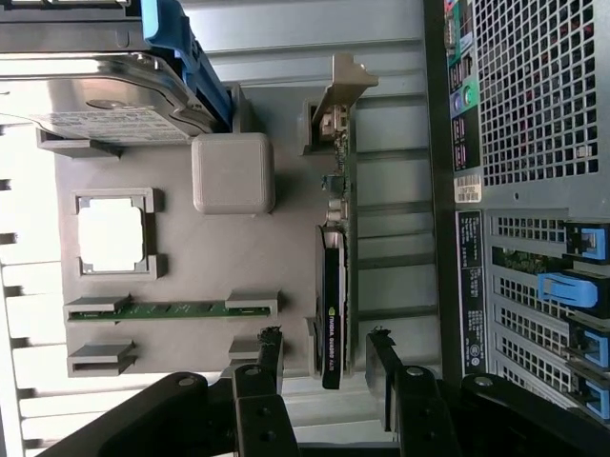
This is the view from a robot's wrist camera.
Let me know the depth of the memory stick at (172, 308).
about 10.4in

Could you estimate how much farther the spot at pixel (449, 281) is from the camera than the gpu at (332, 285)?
about 2.7in

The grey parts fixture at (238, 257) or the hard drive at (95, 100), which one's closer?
the hard drive

